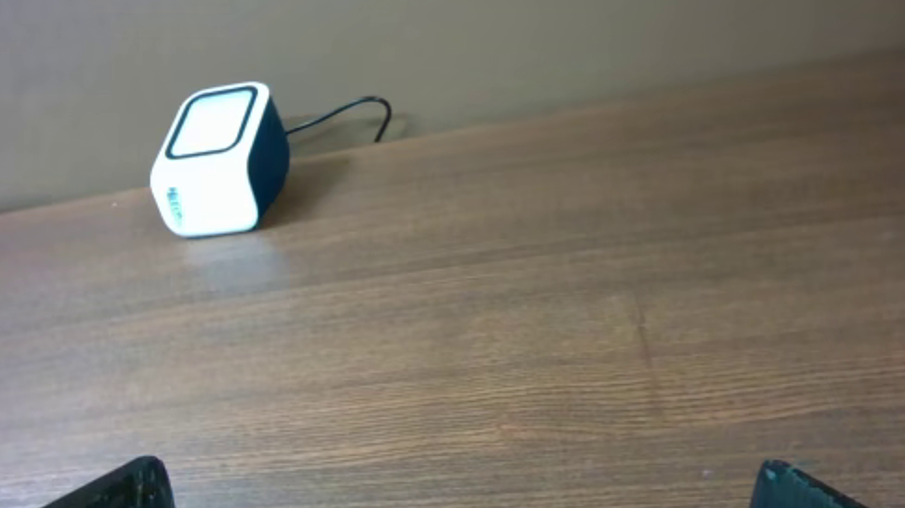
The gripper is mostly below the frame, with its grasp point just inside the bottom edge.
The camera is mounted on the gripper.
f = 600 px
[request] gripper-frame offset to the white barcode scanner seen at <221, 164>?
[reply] 7.6 in to the left, 2.0 in down and 15.5 in forward
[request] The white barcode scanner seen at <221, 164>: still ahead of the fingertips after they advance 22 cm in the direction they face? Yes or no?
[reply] Yes
